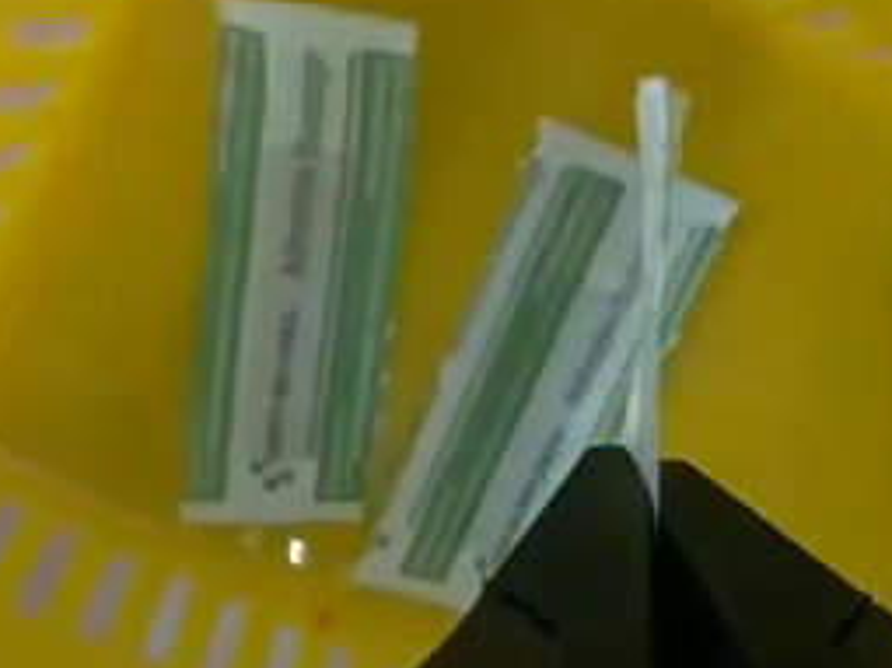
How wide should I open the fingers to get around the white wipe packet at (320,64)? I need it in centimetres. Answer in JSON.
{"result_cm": 2.0}
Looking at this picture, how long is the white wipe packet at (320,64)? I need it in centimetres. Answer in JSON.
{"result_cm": 5.8}
